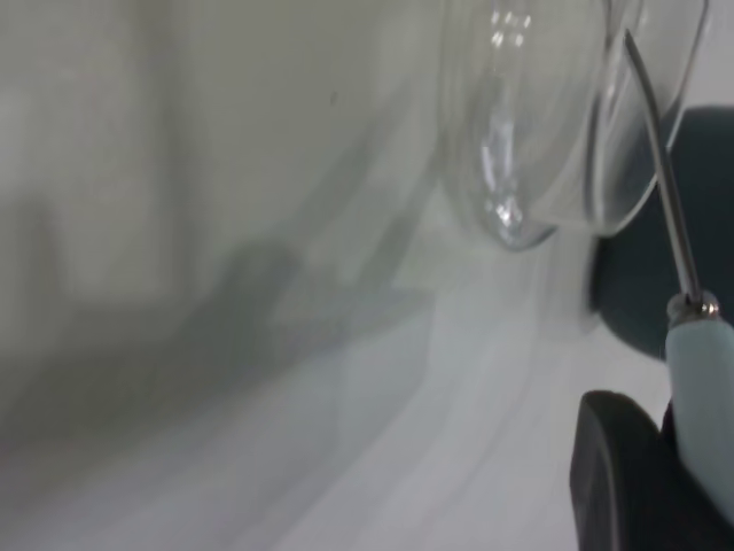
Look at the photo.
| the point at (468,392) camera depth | 19 cm |
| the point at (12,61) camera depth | 6 cm |
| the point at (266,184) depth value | 10 cm |
